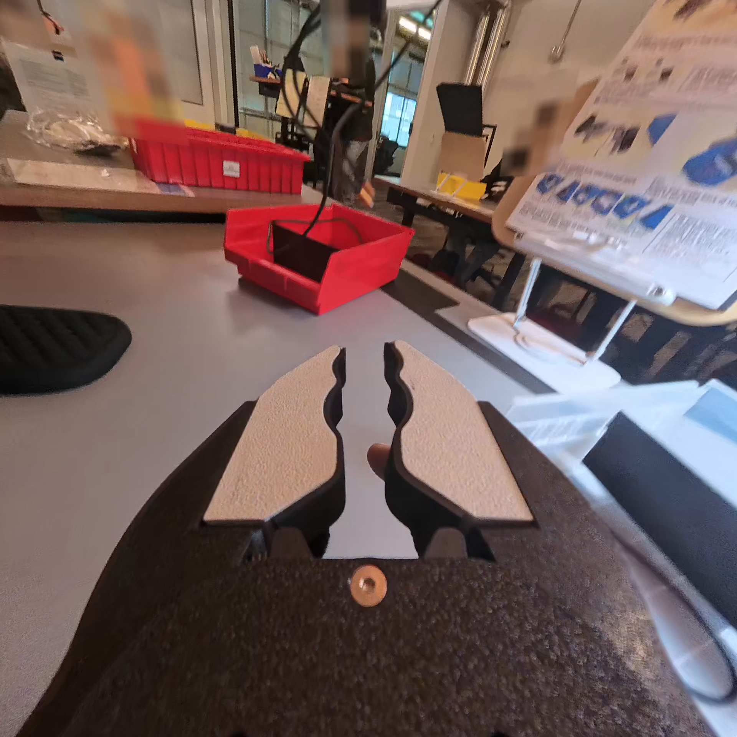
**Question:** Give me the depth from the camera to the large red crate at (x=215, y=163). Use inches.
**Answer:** 30.3

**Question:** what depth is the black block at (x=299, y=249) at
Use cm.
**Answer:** 56.0

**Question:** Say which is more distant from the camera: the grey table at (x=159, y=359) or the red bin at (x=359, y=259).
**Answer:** red bin

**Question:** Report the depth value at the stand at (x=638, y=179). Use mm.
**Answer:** 389

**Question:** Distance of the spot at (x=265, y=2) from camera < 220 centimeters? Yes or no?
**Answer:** no

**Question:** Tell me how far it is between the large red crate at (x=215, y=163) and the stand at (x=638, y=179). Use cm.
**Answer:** 85.9

